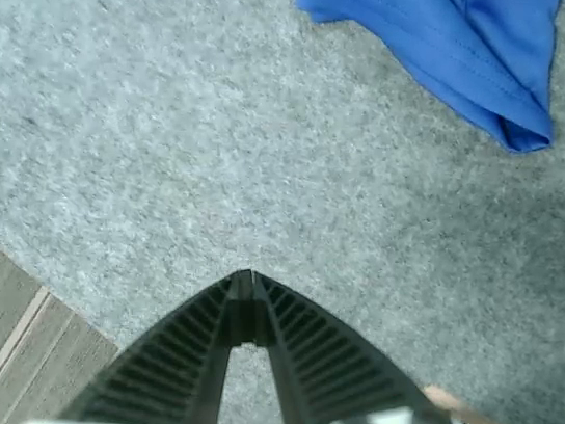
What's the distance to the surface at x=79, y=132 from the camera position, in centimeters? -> 27.6
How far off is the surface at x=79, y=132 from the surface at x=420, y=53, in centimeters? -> 19.5
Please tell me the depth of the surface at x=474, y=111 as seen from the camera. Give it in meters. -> 0.213
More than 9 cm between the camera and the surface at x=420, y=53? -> yes
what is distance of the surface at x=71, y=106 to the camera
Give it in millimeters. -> 277
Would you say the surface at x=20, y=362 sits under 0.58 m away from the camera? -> no
